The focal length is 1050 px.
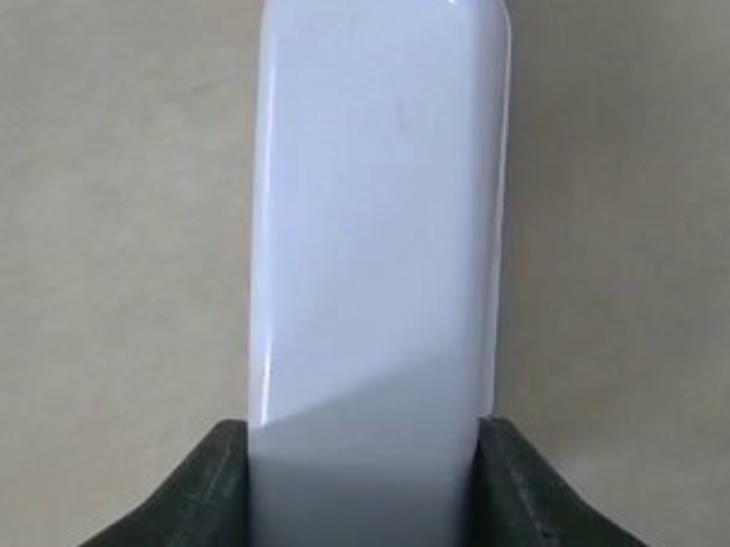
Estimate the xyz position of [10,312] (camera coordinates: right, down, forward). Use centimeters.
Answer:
(-6.6, 0.7, 19.6)

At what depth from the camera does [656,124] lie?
0.523 feet

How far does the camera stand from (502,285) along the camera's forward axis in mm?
171

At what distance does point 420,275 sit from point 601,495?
7.4cm

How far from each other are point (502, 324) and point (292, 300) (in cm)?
5.9

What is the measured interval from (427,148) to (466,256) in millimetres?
13

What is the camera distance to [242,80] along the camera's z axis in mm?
175

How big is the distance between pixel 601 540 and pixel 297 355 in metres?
0.042

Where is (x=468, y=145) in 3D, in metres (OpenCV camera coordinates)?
(0.012, -0.014, 0.119)

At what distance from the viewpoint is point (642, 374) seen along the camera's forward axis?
168 mm

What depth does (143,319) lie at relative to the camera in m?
0.189

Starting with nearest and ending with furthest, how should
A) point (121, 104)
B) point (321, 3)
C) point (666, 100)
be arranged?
point (321, 3) → point (666, 100) → point (121, 104)

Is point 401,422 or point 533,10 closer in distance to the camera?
point 401,422

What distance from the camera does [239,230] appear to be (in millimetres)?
180

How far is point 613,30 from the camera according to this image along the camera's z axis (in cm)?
15.8

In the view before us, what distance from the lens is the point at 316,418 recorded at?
12.3cm

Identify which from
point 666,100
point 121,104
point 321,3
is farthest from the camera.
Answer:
point 121,104

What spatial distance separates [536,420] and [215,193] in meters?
0.066

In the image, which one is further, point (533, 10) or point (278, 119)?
point (533, 10)

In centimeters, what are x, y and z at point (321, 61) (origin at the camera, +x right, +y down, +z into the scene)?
(-0.5, -2.4, 11.9)

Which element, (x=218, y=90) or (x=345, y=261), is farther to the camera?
(x=218, y=90)

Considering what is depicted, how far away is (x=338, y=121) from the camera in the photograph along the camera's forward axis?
4.70 inches
